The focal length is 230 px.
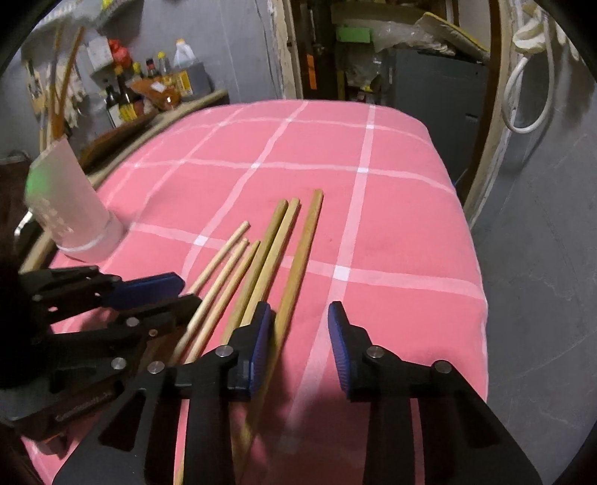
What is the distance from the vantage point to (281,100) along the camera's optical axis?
0.349 meters

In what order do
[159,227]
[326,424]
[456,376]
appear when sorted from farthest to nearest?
[159,227], [326,424], [456,376]

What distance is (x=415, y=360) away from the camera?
0.097m

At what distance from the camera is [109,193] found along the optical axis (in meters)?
0.252

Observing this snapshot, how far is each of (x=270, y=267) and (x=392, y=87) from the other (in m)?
1.093

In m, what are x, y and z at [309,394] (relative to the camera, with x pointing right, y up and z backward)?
(0.007, -0.071, -0.096)

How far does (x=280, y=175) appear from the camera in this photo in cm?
20.6

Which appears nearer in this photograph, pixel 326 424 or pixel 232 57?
pixel 326 424

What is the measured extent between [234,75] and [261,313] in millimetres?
817

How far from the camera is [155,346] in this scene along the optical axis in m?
0.116

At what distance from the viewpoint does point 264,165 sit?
0.724 feet

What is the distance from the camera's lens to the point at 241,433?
8.3 centimetres

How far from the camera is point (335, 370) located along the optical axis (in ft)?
0.334

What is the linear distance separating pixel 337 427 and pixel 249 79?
855 millimetres

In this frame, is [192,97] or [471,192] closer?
[192,97]

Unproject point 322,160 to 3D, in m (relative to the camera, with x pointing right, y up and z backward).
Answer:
(0.026, 0.086, -0.211)

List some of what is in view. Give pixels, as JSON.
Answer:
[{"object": "white perforated utensil holder", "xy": [71, 208]}]

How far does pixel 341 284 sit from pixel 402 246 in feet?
0.170
